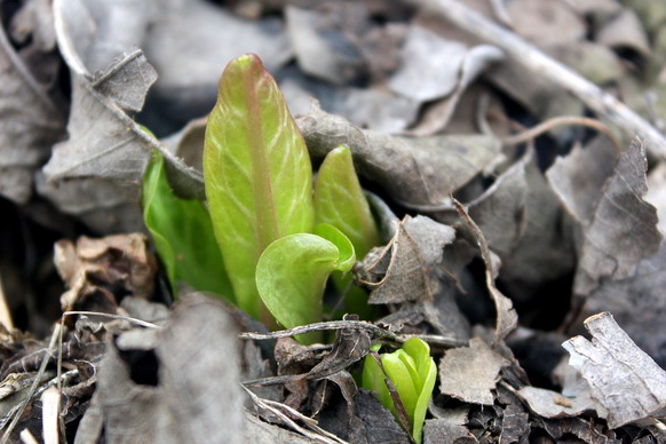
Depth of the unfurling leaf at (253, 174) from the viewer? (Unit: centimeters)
I'd estimate 19.4 cm.
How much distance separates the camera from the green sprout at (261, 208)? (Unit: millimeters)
That's 199 mm.
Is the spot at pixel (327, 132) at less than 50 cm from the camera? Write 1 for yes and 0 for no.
1
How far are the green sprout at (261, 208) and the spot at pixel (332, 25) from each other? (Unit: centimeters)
Estimated: 9.5 cm.
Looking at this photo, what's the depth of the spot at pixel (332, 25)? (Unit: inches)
10.7 in.
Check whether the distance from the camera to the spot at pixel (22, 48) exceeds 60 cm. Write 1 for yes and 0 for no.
0
